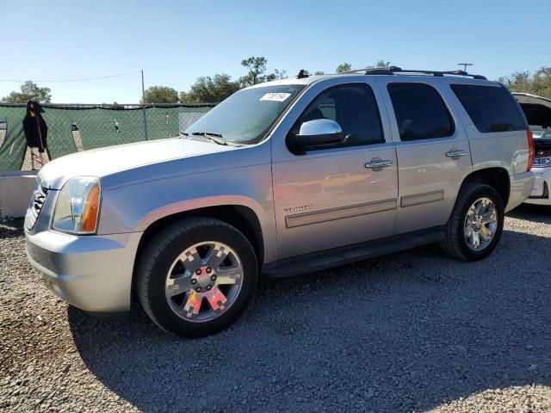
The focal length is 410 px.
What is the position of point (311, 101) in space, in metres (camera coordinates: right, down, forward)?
(0.29, -0.85, 3.36)

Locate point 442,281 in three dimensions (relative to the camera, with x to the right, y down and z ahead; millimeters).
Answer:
(1586, 717, 3930)

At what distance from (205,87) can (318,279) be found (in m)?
62.9

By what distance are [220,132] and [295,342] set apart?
1.84 m

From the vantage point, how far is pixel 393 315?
329 centimetres

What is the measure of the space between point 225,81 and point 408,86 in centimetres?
6184

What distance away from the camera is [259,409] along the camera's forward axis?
2.27m

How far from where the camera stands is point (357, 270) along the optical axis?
4199mm

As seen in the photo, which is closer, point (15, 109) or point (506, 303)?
point (506, 303)

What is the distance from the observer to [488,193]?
437 centimetres

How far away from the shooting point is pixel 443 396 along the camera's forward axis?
2.34 m

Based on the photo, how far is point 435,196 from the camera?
3963 millimetres

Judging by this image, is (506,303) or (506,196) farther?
(506,196)

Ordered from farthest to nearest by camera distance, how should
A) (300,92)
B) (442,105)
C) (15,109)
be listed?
(15,109) > (442,105) > (300,92)

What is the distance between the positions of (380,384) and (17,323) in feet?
8.85

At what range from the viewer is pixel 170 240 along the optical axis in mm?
2711

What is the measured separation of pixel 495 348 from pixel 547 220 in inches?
173

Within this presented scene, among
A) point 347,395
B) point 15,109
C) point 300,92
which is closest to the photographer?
point 347,395

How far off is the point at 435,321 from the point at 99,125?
30.4ft

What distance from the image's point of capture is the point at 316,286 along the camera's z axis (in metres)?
3.84

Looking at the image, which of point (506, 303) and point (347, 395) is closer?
point (347, 395)

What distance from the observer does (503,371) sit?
256 cm

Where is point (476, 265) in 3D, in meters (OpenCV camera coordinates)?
(2.12, 0.62, 4.35)
